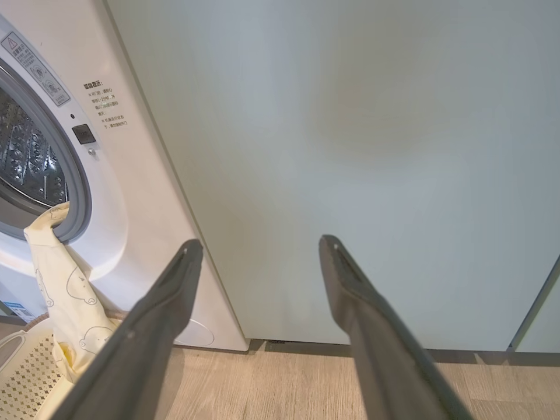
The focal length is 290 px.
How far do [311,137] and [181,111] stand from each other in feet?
0.42

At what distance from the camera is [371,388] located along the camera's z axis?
68mm

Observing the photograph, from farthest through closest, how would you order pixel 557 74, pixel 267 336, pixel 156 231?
pixel 267 336 > pixel 156 231 > pixel 557 74

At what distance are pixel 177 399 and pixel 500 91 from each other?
26.04 inches

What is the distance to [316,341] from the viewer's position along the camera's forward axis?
1.600 feet

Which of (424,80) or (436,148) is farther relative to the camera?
(436,148)

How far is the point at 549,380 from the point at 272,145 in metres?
0.59

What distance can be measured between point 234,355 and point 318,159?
47.5cm

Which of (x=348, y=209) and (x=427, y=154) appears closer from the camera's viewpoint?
(x=427, y=154)

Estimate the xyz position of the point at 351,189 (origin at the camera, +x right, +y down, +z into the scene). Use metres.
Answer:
(0.075, -0.021, 0.301)

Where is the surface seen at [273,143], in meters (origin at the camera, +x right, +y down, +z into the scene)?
(-0.005, -0.064, 0.280)

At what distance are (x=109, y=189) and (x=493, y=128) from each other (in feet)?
1.41

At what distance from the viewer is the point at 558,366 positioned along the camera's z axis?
18.59 inches

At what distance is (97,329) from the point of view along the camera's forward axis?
0.48 meters

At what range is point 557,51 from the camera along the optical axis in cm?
21.1

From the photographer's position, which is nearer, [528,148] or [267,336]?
[528,148]

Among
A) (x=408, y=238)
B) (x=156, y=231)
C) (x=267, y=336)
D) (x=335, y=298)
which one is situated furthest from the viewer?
(x=267, y=336)

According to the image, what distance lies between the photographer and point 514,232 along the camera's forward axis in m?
0.31

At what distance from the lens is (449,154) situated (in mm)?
268

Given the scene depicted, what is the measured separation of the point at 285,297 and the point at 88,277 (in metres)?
0.35

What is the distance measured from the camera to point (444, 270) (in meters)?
0.35

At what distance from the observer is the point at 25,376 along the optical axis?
1.717ft

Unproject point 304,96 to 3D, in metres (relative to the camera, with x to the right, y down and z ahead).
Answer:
(0.022, -0.099, 0.251)
